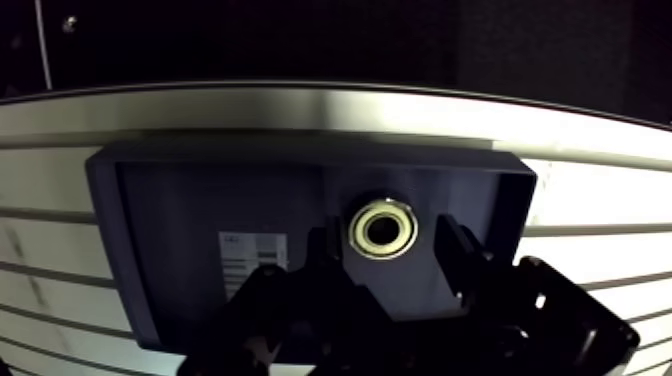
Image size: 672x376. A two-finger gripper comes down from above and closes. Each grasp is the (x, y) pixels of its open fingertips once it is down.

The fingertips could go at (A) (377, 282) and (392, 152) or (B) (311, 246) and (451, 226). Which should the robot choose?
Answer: B

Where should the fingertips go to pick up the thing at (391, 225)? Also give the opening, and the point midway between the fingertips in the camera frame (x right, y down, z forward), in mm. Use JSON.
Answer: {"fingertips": [[329, 238], [433, 207]], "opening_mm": 55, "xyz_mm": [30, 16, 191]}

